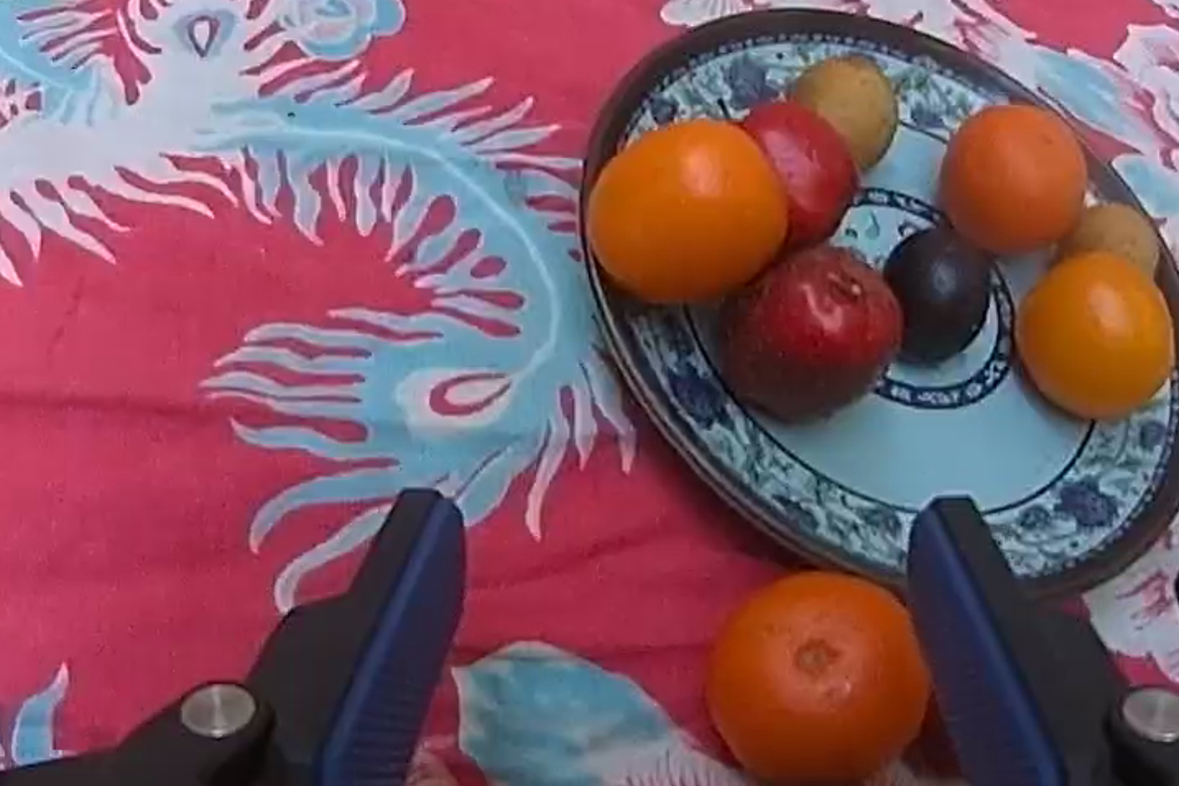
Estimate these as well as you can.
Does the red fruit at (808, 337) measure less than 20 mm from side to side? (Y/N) N
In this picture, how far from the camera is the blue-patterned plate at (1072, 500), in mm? 192
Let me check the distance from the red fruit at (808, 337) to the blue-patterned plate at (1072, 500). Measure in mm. 74
